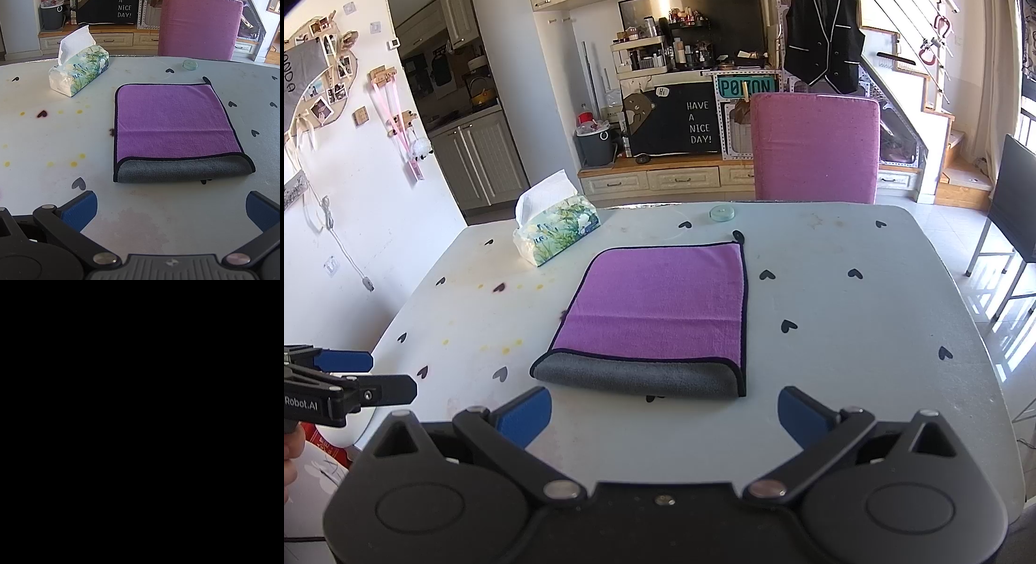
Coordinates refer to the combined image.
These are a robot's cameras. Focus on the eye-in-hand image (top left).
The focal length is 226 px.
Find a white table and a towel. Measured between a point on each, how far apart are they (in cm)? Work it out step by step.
White table: pixel (21, 137), depth ≈ 44.0 cm
Towel: pixel (172, 122), depth ≈ 53.8 cm
Gap across the image ≈ 35.2 cm
Depth gap = 53.8 - 44.0 = 9.8 cm
Straight-line distance = sqrt(gap across the image^2 + depth gap^2) = sqrt(35.2^2 + 9.8^2) = 36.5 cm
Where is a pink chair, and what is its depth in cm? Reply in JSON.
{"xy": [199, 26], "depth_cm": 181.7}
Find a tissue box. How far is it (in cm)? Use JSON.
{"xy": [79, 71], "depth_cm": 52.9}
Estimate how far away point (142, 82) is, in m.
0.63
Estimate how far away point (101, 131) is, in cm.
49.0
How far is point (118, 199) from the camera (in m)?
0.39
